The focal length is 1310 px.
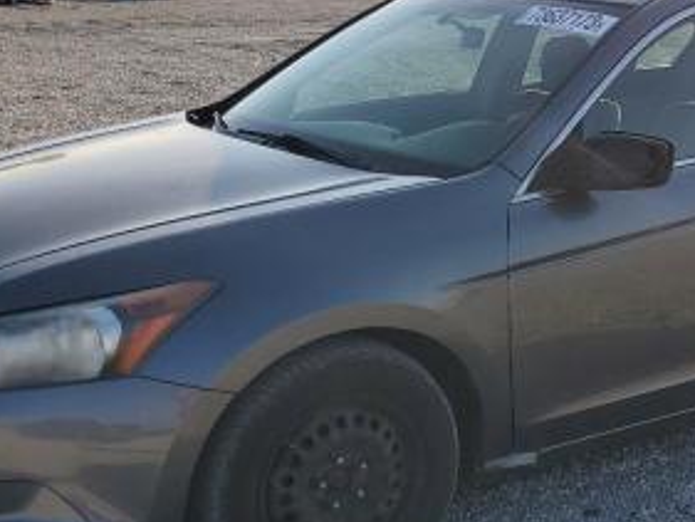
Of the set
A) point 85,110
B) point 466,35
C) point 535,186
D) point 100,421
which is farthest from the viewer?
point 85,110

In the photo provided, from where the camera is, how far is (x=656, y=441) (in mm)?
4658

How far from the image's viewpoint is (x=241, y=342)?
10.7 ft

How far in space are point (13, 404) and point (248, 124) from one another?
168 cm

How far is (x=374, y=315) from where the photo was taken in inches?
135

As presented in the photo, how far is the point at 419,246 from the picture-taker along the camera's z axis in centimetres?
352

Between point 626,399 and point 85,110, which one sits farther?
point 85,110

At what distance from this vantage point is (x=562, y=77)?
399 cm

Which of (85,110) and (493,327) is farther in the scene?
(85,110)

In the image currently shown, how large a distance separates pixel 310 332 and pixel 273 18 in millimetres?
31023

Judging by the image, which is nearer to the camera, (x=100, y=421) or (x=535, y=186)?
(x=100, y=421)

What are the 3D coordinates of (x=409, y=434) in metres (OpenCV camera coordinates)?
(0.17, 0.47, 3.56)

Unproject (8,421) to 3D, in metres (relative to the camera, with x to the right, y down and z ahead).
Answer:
(-0.80, 0.38, 3.15)

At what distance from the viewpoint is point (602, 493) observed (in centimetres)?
428

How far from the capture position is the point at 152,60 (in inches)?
836

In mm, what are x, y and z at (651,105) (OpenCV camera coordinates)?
(958, -491, 4100)

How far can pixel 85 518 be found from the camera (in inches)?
127

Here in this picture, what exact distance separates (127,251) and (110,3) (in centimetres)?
4310

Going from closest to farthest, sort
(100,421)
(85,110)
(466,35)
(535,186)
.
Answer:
(100,421) → (535,186) → (466,35) → (85,110)

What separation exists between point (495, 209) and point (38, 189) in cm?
135

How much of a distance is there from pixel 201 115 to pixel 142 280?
1693mm

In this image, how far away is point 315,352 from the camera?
11.1ft

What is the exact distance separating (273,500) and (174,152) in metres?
1.36
